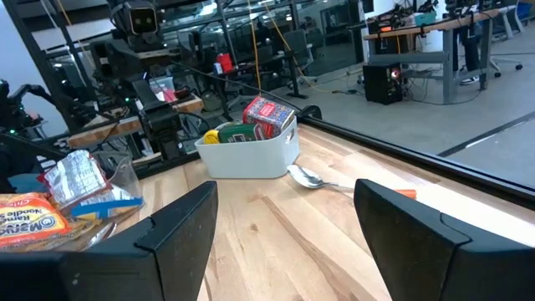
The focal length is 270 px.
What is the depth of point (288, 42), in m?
4.681
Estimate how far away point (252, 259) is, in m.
0.343
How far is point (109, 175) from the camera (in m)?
0.522
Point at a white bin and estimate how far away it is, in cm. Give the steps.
Pixel: (247, 156)
Edge pixels: (206, 165), (298, 145)
Size in the image = √((298 − 206)² + (165 − 145)²) = 94 px
Physical size ≈ 19.7 cm
Distance = focal length × physical size / size in the image = 270 × 19.7 / 94 = 56.6 cm
